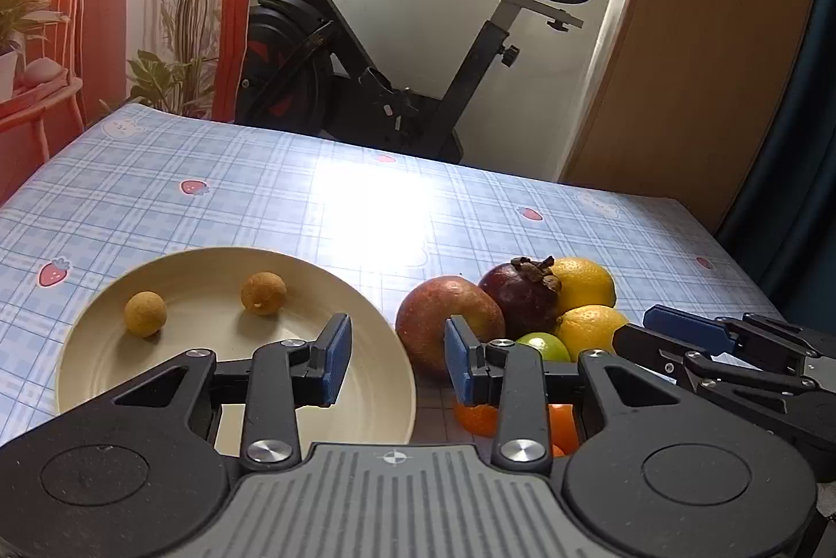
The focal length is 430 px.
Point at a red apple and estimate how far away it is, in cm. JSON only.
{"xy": [441, 298], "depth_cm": 23.7}
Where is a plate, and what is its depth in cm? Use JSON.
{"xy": [201, 283], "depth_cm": 25.9}
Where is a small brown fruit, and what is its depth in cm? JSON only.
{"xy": [262, 290], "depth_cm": 25.1}
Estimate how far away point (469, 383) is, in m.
0.104
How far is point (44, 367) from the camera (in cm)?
18.2
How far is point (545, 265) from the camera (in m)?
0.283
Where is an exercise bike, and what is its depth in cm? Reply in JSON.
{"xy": [290, 87], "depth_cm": 117.2}
